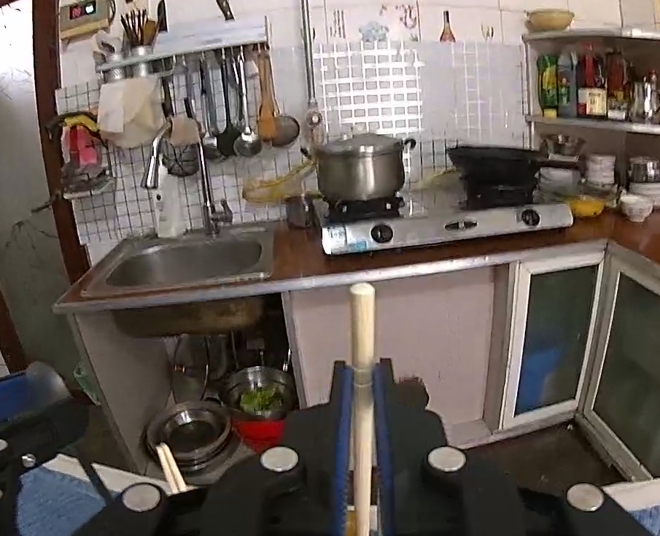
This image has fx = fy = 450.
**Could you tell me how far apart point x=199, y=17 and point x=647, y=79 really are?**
1.6 metres.

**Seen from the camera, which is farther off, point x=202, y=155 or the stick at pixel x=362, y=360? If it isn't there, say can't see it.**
Point x=202, y=155.

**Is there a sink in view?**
Yes.

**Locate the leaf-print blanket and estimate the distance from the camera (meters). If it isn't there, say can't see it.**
can't see it

